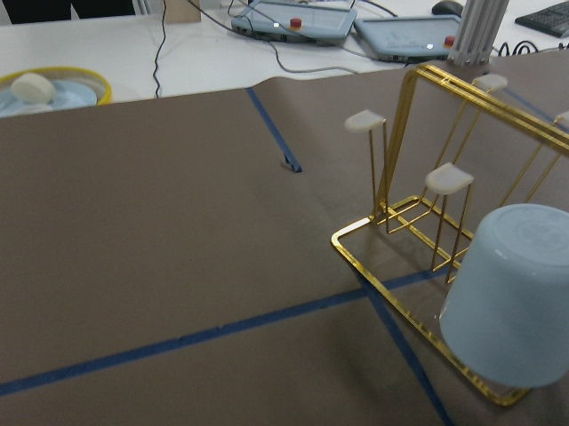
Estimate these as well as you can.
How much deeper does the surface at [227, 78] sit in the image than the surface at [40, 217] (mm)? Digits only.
397
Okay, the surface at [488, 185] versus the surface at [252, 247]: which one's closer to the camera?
surface at [252, 247]
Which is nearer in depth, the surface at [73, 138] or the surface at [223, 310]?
surface at [223, 310]
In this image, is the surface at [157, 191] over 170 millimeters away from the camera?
Yes.
